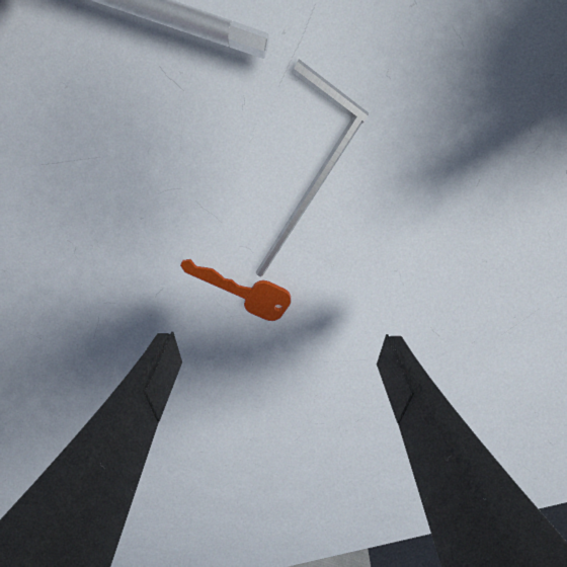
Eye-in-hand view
With 1.3 centimeters more along my pointing direction, would I still be short of the key at 254,296?
yes

How far is the hex key at 331,159 in front of your fingers, counting only the direction they point (centimetres)? Reply in plain English.
2.9 centimeters along the approach axis.

How far the fingers are from point 309,22 (centimetres)? Reply in plain English.
Around 10.7 centimeters, I'd say.

How far are the fingers' ends from point 36,226 (centimetres)? Reply in plain English.
Around 11.8 centimeters, I'd say.

Tell me if the tool tip is pointed at the hex key at 331,159 with no more than 4 centimeters of miss.
no

How big is the sideways gap from the hand to the key at 254,296, and which way (centimetres)? Reply in plain English.
Best guess: 1.2 centimeters to the left.

Along the gripper's axis, how far is point 241,465 ahead of the jaws (centimetres)? Reply in plain English.
3.0 centimeters.

